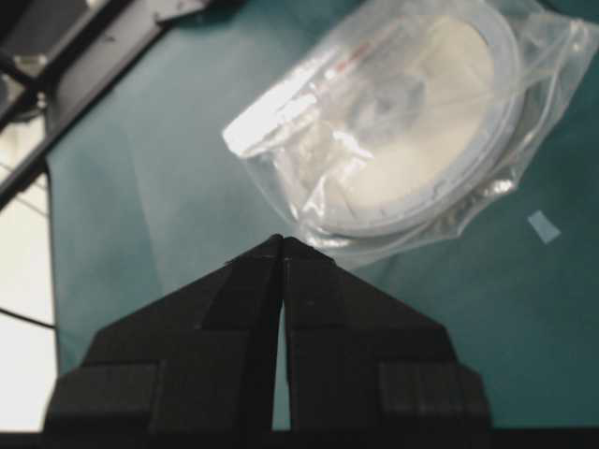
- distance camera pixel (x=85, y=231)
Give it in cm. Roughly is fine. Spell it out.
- Fifty-seven centimetres
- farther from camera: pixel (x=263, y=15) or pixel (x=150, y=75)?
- Pixel (x=150, y=75)
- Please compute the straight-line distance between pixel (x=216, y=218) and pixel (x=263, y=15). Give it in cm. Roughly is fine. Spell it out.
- Nineteen centimetres
